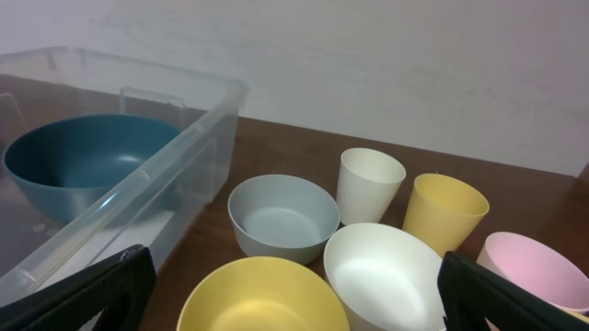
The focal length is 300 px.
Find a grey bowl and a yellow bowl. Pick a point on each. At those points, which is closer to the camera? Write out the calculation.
Grey bowl: pixel (282, 210), depth ≈ 38.0 cm
Yellow bowl: pixel (262, 294), depth ≈ 26.2 cm
Depths: 26.2 < 38.0
Closer: yellow bowl
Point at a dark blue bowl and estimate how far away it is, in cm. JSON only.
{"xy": [68, 161], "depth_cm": 34.9}
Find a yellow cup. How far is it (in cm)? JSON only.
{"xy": [451, 216], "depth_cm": 29.1}
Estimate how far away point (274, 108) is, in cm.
60.7
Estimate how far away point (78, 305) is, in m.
0.065
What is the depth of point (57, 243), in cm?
13.1
